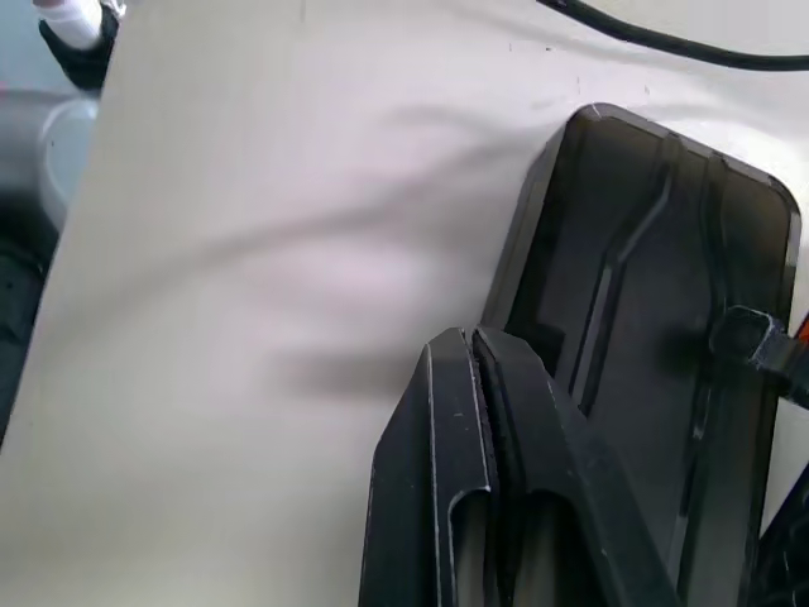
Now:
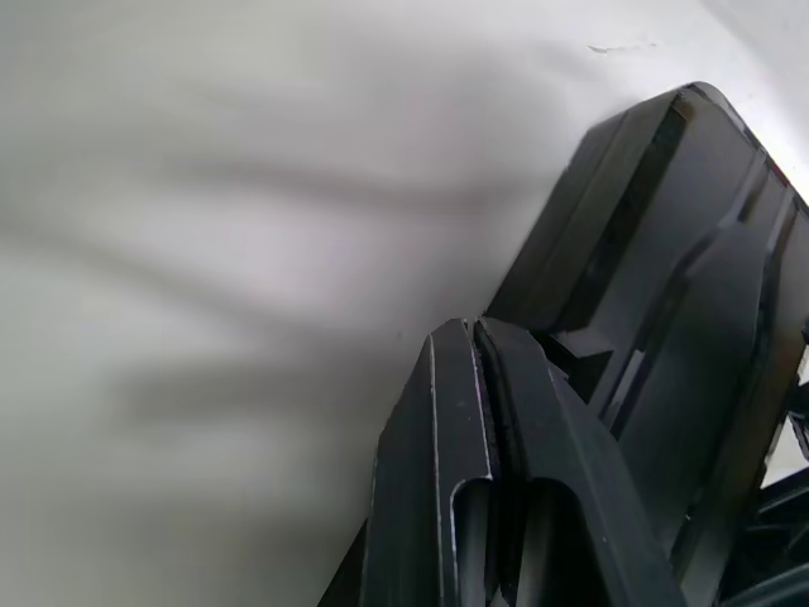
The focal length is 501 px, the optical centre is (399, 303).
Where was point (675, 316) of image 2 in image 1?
[629, 290]
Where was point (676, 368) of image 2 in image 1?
[639, 331]
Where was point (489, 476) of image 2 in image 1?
on the gripper
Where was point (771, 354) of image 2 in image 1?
[743, 298]
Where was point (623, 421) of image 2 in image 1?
[597, 383]
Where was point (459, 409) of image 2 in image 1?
on the gripper
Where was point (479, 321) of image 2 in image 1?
on the gripper
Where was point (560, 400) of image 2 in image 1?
on the gripper
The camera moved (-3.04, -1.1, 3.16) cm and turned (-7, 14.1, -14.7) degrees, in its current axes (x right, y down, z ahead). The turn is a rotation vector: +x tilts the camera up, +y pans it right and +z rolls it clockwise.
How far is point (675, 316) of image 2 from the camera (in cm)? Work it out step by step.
In image 1: (629, 290)
Lens distortion: small
Without the rotation = (629, 290) rotated by (7, -14.1, 14.7) degrees = (498, 272)
Disparity in x = 498 − 675 = -177 px
Pixels from centre = 498 − 399 = 99 px
Depth = (focal length × move right − pixels from centre × move ahead) ÷ disparity = (501 × (-3.04) − 99 × 3.16) ÷ (-177) = (-1523.04 − 312.84) ÷ (-177) = -1835.88 ÷ (-177) = 10.4 cm
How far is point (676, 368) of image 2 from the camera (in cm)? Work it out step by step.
In image 1: (639, 331)
Lens distortion: small
Without the rotation = (639, 331) rotated by (7, -14.1, 14.7) degrees = (495, 310)
Disparity in x = 495 − 676 = -181 px
Pixels from centre = 495 − 399 = 96 px
Depth = (focal length × move right − pixels from centre × move ahead) ÷ disparity = (501 × (-3.04) − 96 × 3.16) ÷ (-181) = (-1523.04 − 303.36) ÷ (-181) = -1826.4 ÷ (-181) = 10.1 cm
